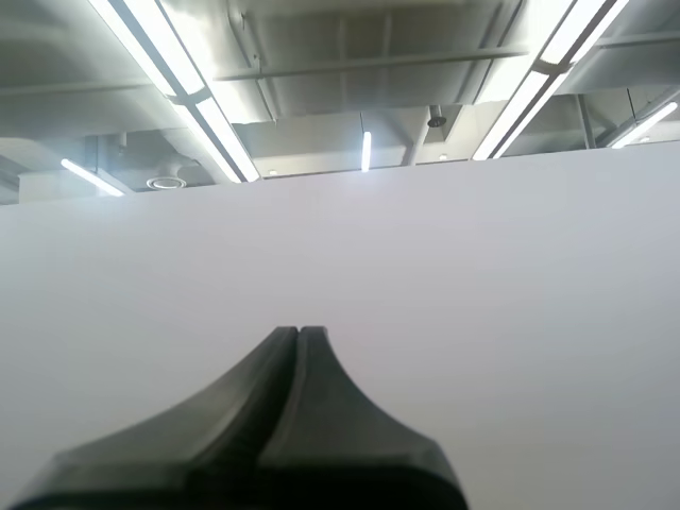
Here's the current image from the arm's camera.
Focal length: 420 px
depth difference (pixel (512,16) farther than pixel (222,363)) = 1514 mm.
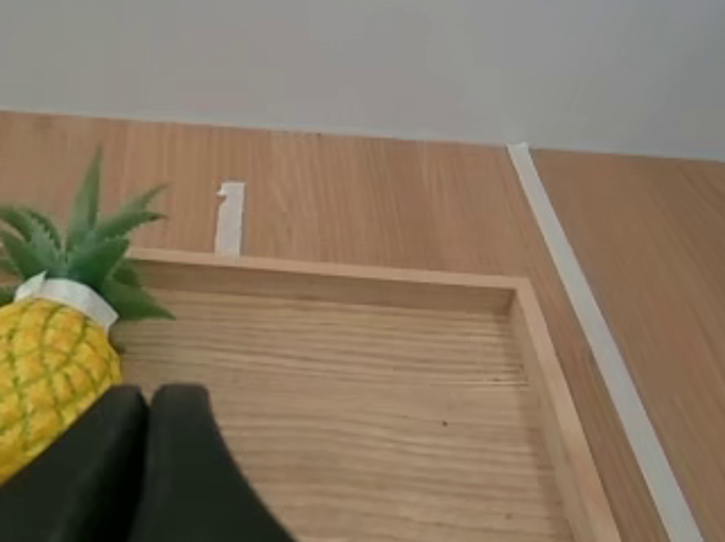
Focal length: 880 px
depth difference (pixel (306,143) farther than pixel (59,351)) = 236 mm.
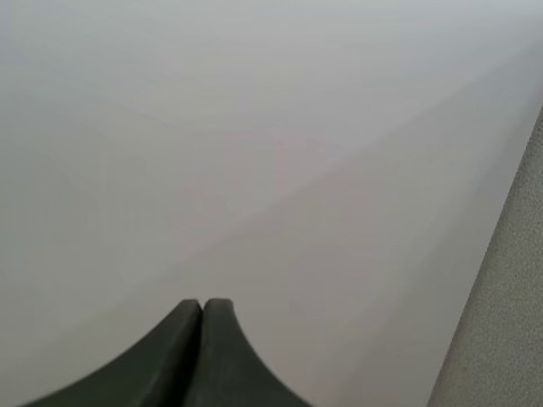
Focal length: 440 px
depth difference (pixel (237,281) farther than pixel (307,41)) = 88 mm.
